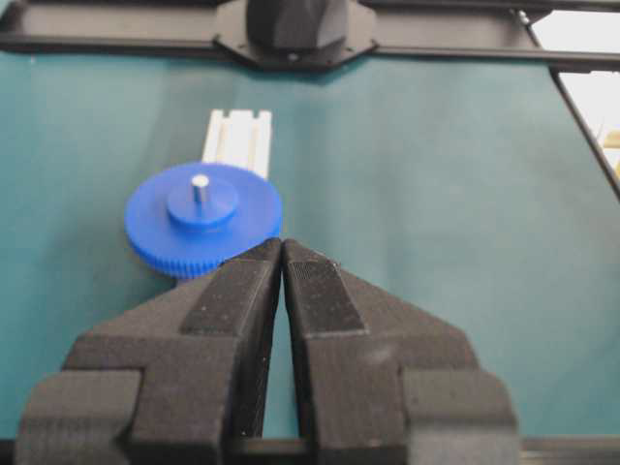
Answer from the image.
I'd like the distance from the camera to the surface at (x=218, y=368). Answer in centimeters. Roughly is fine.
9 cm.

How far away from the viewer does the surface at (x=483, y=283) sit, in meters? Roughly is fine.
It's roughly 0.51 m from the lens.

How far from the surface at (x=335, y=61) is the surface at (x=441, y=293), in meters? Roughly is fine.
0.34 m

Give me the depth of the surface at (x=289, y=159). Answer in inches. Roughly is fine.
24 in from the camera.

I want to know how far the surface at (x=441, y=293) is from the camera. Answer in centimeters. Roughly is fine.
It's 50 cm away.

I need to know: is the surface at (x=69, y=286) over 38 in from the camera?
nope

